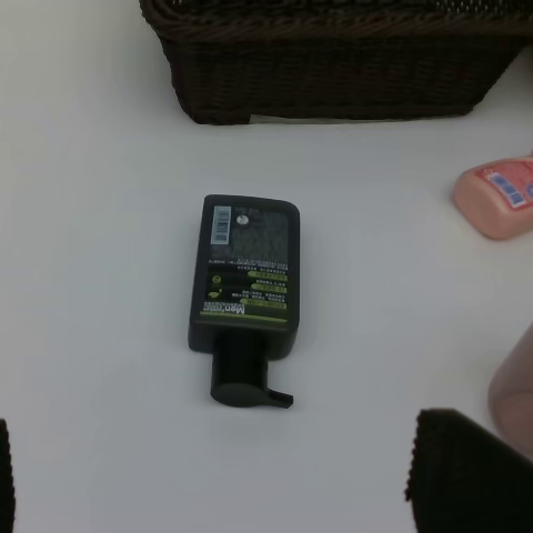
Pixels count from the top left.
To line the gripper up with the dark green pump bottle at (245,290), it needs to move 2.9 cm to the right.
With respect to the gripper tips, the lateral displacement of the dark brown basket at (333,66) is 9.7 cm to the right.
To center on the upright mauve cup, the arm must translate right.
